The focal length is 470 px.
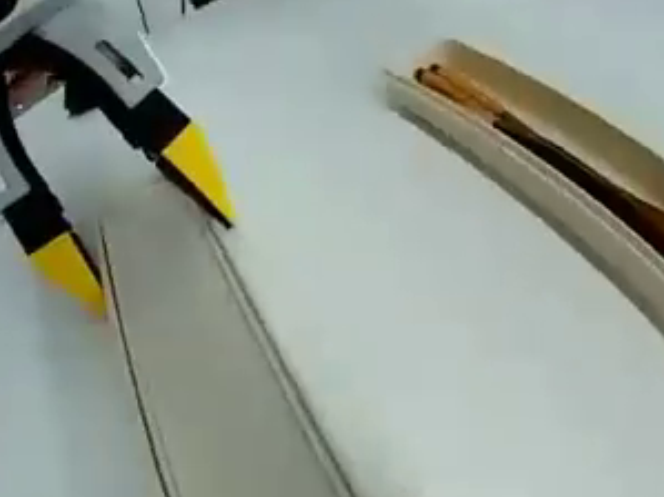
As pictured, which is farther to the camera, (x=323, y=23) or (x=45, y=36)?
(x=323, y=23)

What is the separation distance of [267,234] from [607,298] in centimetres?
14.2

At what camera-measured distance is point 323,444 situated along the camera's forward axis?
134 millimetres

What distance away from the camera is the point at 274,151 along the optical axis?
24.7 cm

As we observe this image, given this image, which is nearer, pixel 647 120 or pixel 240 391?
pixel 240 391

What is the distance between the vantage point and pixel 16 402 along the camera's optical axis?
171mm

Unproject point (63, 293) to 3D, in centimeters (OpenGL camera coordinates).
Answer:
(-13.7, -2.1, -21.2)

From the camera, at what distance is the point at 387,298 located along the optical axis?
170 mm

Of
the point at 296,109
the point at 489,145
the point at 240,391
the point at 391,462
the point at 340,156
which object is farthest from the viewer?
the point at 296,109

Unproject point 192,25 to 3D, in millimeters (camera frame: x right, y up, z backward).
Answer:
(-141, 245, -450)

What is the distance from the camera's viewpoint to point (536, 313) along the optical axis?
15.3 centimetres

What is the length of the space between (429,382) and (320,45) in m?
0.27

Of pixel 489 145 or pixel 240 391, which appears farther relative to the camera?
pixel 489 145

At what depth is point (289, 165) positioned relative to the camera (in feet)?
0.77

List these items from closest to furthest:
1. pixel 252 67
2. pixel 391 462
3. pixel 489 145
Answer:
1. pixel 391 462
2. pixel 489 145
3. pixel 252 67

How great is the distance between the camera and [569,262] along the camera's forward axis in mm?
164

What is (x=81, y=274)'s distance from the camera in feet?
0.57

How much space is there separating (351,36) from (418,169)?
172 mm

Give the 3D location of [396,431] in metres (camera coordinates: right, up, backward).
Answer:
(0.021, -0.056, -0.137)

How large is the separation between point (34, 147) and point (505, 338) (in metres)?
0.40

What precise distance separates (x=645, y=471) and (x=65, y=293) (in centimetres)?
25.9

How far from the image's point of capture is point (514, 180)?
193 mm

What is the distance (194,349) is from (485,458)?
10.8 cm
